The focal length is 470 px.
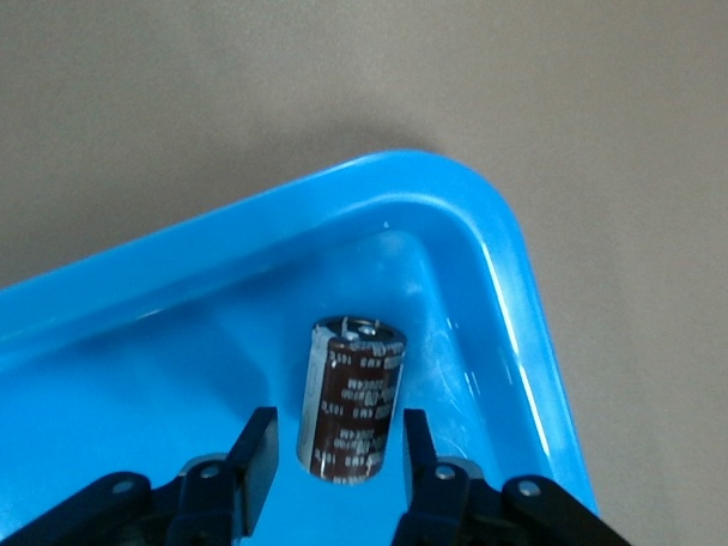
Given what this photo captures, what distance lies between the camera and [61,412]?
16.1 centimetres

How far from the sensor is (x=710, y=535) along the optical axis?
19.6 centimetres

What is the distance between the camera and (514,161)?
0.157m

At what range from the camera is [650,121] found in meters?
0.157

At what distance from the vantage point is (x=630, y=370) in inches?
6.97

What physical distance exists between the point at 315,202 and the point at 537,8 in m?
0.098

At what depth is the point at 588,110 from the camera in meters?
0.155

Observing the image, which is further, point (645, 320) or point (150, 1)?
point (645, 320)

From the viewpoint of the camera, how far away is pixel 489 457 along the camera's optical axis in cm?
17.5

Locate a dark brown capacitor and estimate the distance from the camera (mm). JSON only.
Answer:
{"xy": [353, 401], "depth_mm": 134}

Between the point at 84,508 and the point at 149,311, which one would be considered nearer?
the point at 84,508

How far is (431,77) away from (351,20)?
0.100ft

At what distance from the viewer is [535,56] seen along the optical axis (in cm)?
15.0

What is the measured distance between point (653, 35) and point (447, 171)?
0.309 ft

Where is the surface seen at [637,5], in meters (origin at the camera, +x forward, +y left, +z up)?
(0.149, -0.089, 0.087)

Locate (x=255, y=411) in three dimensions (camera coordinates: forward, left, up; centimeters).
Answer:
(15.8, 3.7, -4.7)

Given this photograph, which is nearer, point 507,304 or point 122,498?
point 122,498

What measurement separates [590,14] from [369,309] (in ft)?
0.394
